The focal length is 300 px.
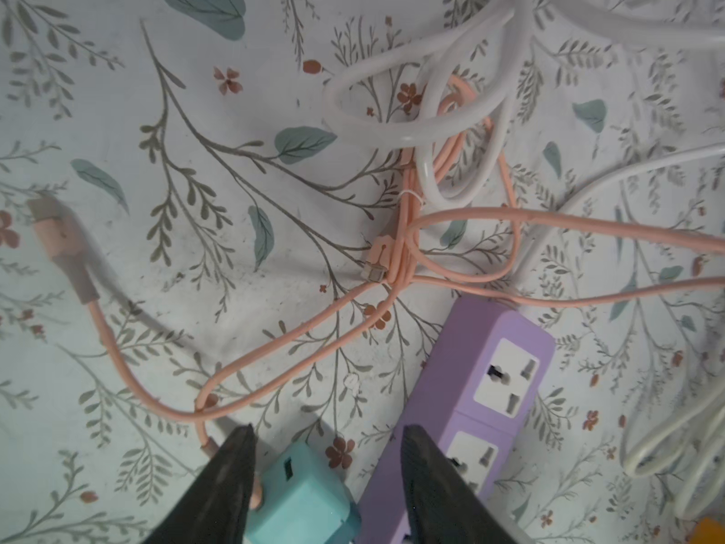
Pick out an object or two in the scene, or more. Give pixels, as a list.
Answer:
- pink cable (381,311)

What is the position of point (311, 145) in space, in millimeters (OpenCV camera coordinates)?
(-25, -55, 139)

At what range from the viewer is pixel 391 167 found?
0.154 m

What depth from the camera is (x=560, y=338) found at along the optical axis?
215 millimetres

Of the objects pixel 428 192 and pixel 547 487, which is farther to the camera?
pixel 547 487

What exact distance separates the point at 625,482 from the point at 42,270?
1.311ft

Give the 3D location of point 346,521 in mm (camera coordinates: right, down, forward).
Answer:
(-8, 109, 142)

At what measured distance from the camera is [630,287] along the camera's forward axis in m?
0.233

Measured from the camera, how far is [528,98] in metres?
0.179

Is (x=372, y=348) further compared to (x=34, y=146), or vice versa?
(x=372, y=348)

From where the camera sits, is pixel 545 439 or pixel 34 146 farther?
pixel 545 439

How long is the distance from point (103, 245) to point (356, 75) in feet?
0.420

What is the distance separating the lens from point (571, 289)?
21.2 centimetres

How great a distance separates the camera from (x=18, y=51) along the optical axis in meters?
0.097

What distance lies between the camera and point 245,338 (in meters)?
0.139

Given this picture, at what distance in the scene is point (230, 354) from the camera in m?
0.137

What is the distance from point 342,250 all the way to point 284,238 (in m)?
0.029

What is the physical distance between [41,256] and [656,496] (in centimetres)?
44.7
